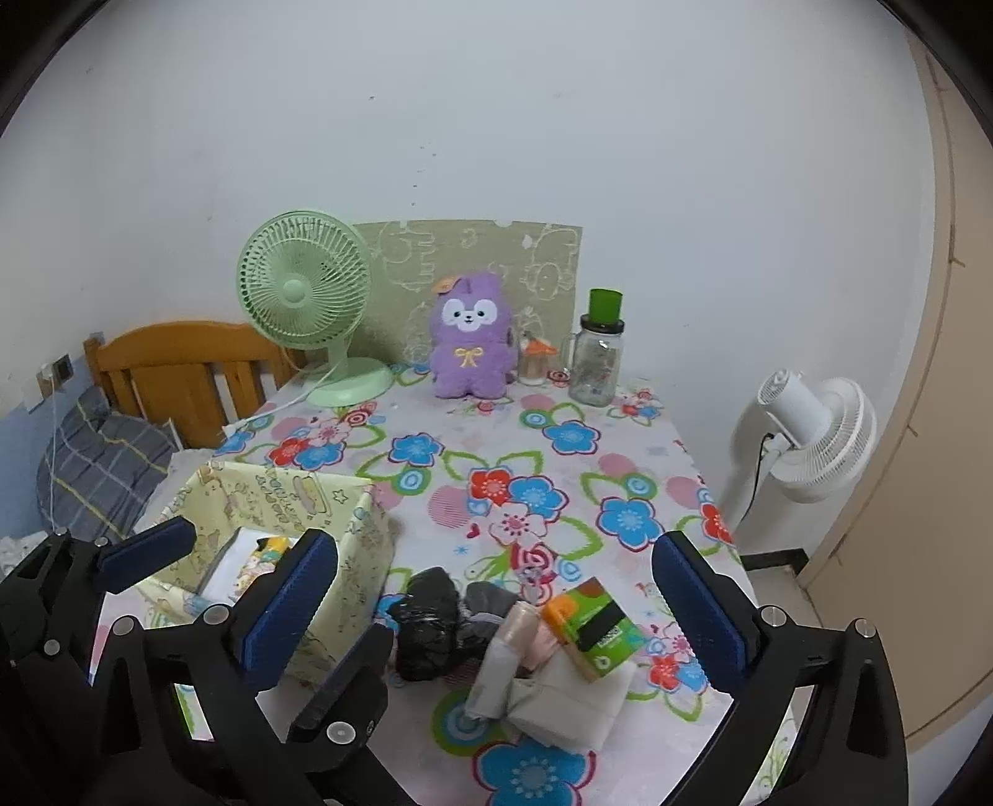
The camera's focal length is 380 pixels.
Prompt: Gust hitting the green desk fan on its centre-facing side: would it move left or right in the photo?
Response: left

Prompt: Horizontally in the camera view, the space between the green desk fan and the purple plush toy lies on which side of the purple plush toy, right or left?
Response: left

